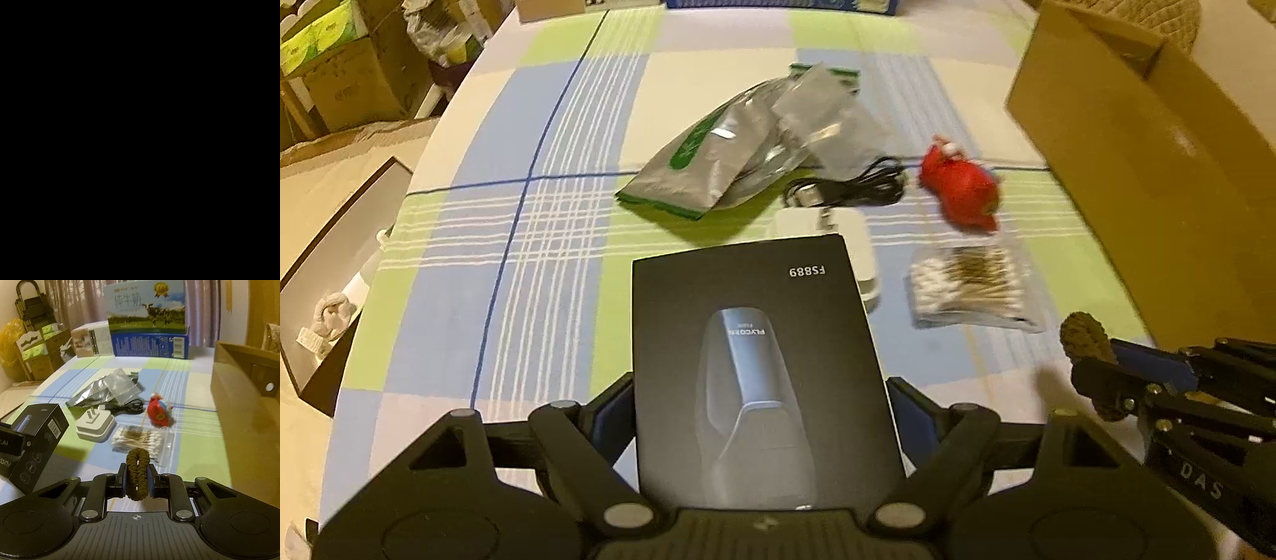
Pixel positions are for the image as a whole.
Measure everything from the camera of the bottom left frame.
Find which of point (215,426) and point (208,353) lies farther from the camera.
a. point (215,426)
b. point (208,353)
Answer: b
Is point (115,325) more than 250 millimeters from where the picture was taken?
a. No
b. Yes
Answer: b
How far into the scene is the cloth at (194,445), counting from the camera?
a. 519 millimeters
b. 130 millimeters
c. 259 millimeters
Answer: c
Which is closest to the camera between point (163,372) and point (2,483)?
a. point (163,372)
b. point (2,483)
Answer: b
